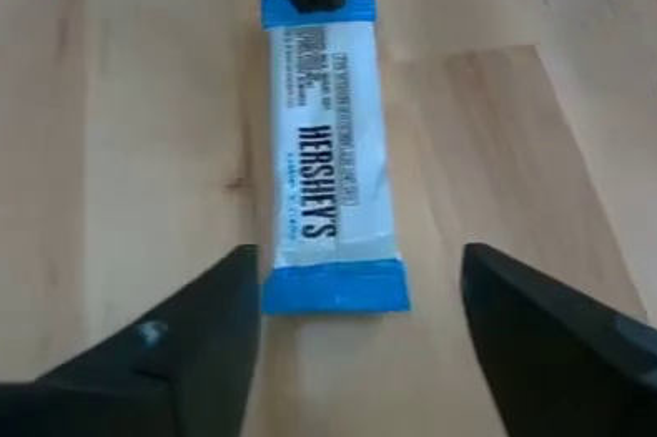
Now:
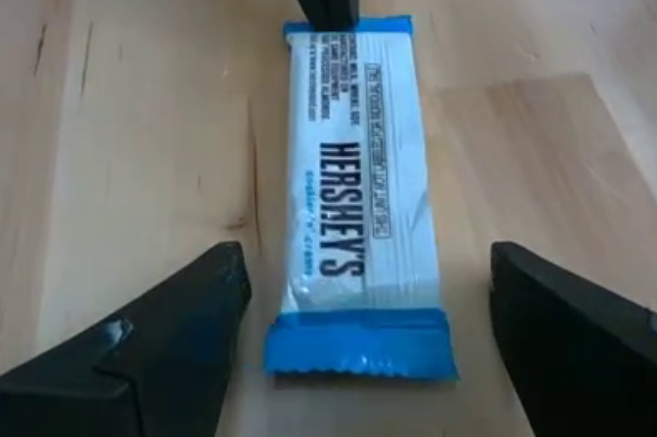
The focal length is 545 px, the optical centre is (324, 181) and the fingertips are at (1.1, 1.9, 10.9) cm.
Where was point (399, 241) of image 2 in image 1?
[364, 207]
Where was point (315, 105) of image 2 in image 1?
[292, 94]
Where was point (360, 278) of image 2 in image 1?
[333, 238]
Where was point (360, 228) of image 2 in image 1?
[332, 198]
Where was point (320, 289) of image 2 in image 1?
[303, 249]
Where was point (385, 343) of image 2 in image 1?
[355, 287]
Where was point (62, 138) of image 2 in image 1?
[93, 126]
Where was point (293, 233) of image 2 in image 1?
[280, 203]
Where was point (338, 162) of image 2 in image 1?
[313, 143]
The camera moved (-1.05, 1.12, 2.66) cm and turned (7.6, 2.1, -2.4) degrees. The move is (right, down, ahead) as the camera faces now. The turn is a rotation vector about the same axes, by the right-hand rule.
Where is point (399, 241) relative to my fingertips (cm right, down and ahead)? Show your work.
Match in image 1: (364, 207)
Lens distortion: small
Corrected for the turn = (364, 207) rotated by (-7.6, -2.1, 2.4) degrees = (342, 281)
Disparity in x = 342 - 399 = -57 px
Pixels from centre = 342 - 324 = 18 px
Depth = (focal length · move right - pixels from centre · move ahead) / disparity = (545 · (-1.05) - 18 · 2.66) / (-57) = (-572.25 - 47.88) / (-57) = -620.13 / (-57) = 10.9 cm
Right of the camera = (x - centre x) · depth / focal length = (399 - 324) · 10.9 / 545 = 1.5 cm
Down from the camera = (y - centre y) · depth / focal length = (241 - 181) · 10.9 / 545 = 1.2 cm
Offset = (right, down, depth) - fingertips = (1.5, 1.2, 10.9) - (1.1, 1.9, 10.9) = (0.4, -0.7, 0.0) cm
Between the fingers? yes
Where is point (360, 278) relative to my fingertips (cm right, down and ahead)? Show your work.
Match in image 1: (333, 238)
Lens distortion: small
Corrected for the turn = (333, 238) rotated by (-7.6, -2.1, 2.4) degrees = (309, 312)
Disparity in x = 309 - 360 = -51 px
Pixels from centre = 309 - 324 = -15 px
Depth = (focal length · move right - pixels from centre · move ahead) / disparity = (545 · (-1.05) - (-15) · 2.66) / (-51) = (-572.25 - (-39.9)) / (-51) = -532.35 / (-51) = 10.4 cm
Right of the camera = (x - centre x) · depth / focal length = (360 - 324) · 10.4 / 545 = 0.7 cm
Down from the camera = (y - centre y) · depth / focal length = (278 - 181) · 10.4 / 545 = 1.9 cm
Offset = (right, down, depth) - fingertips = (0.7, 1.9, 10.4) - (1.1, 1.9, 10.9) = (-0.4, 0.0, -0.5) cm
Between the fingers? yes
